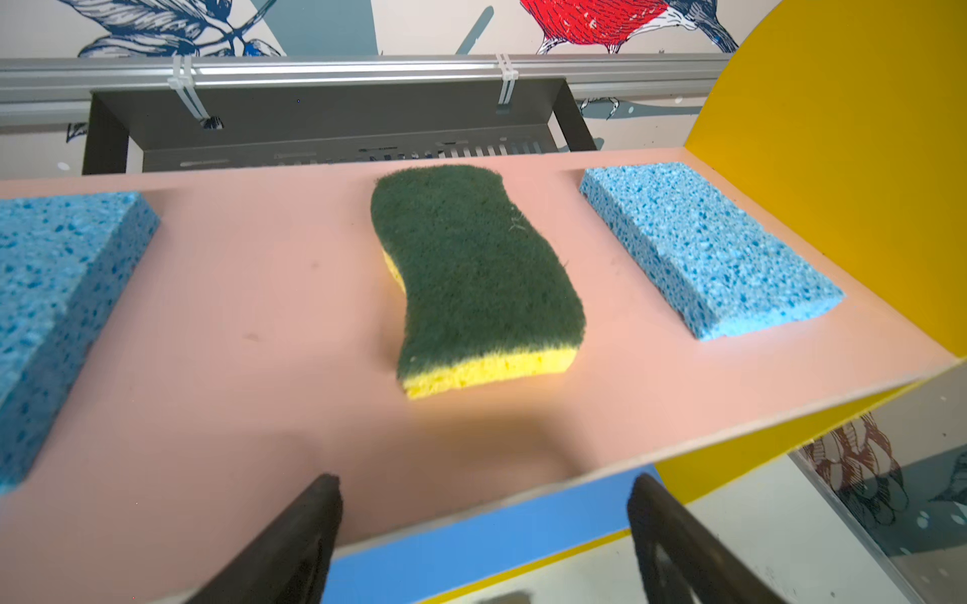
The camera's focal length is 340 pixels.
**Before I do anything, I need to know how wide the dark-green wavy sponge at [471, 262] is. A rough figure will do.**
Around 6 cm, I'd say.

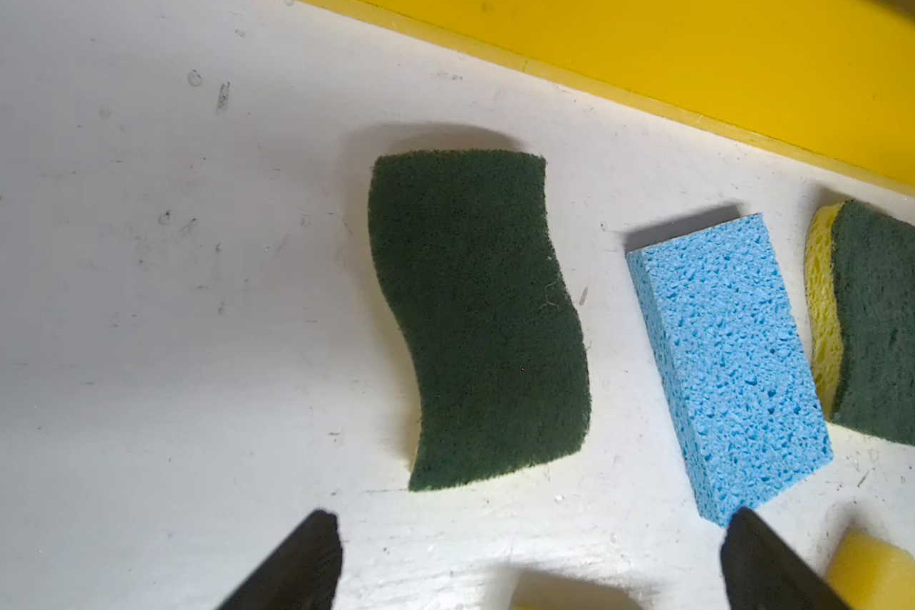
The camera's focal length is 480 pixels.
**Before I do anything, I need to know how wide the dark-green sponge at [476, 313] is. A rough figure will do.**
Around 6 cm, I'd say.

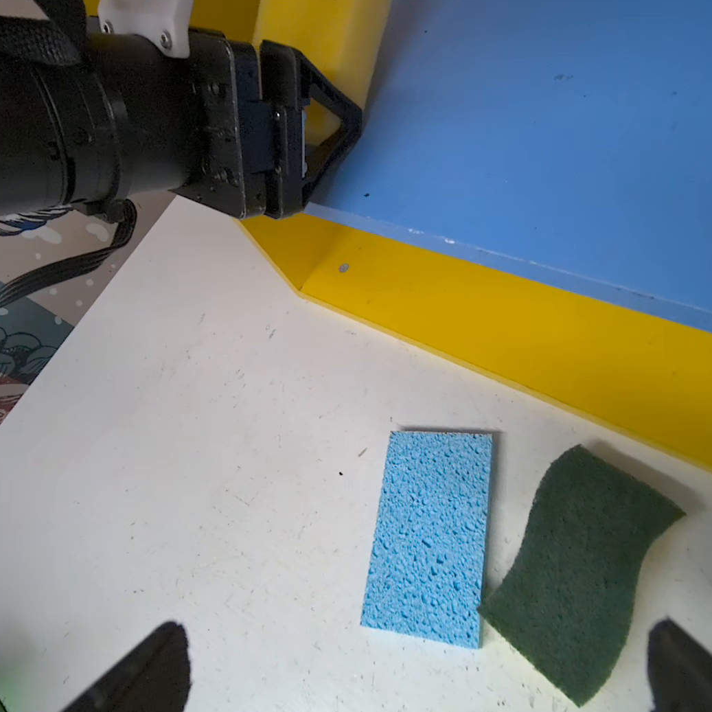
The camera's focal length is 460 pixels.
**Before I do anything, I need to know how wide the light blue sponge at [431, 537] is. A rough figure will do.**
Around 7 cm, I'd say.

